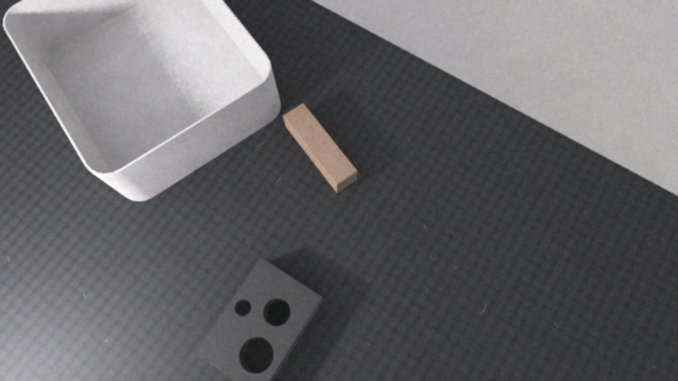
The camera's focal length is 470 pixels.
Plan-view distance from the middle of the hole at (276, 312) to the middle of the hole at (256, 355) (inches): 2
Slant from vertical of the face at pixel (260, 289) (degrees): 90
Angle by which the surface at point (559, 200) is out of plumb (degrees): 90
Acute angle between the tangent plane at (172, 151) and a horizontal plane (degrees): 90
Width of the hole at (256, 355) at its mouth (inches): 2
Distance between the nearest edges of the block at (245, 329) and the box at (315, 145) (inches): 6
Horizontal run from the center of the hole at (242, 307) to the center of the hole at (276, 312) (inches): 2
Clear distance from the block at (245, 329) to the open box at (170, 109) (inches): 7
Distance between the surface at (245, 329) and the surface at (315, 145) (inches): 11
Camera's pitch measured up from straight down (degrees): 19
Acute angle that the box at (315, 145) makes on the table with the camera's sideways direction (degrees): 54
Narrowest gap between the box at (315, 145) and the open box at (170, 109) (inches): 1
